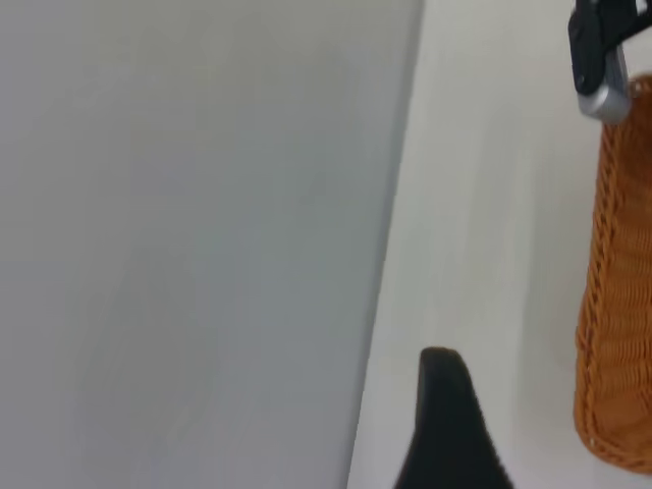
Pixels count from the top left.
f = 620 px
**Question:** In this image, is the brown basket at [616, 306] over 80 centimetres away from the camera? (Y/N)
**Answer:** N

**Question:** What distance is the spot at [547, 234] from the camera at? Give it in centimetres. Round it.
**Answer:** 68 centimetres

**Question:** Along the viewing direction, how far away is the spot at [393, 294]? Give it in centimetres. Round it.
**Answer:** 79 centimetres

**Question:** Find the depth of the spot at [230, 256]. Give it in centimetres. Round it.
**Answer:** 73 centimetres

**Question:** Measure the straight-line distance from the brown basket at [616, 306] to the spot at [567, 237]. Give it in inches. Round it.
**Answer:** 6 inches

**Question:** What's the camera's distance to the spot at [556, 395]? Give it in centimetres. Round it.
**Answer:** 65 centimetres

